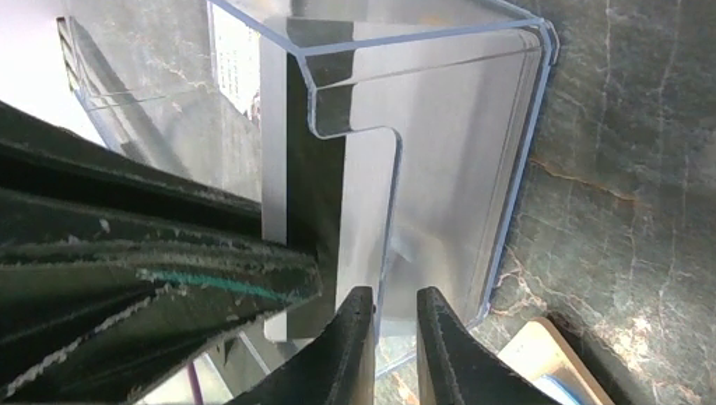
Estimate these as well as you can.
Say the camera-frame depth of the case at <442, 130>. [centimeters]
About 13cm
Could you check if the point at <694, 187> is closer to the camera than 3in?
No
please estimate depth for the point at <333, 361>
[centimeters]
About 10cm
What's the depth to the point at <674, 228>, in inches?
About 5in
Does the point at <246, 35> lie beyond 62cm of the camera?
No
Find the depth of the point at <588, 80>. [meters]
About 0.13m
